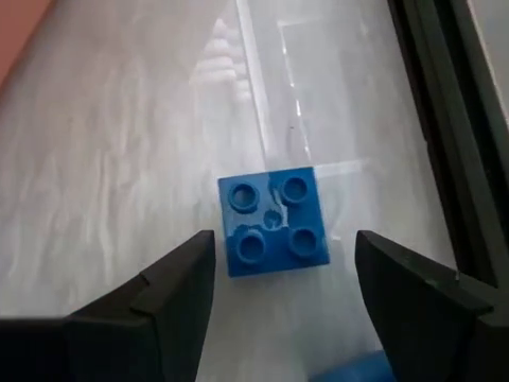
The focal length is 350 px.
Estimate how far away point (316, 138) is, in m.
0.14
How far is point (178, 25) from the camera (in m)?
0.15
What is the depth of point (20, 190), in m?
0.13
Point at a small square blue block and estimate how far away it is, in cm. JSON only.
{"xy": [275, 233], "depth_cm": 10.7}
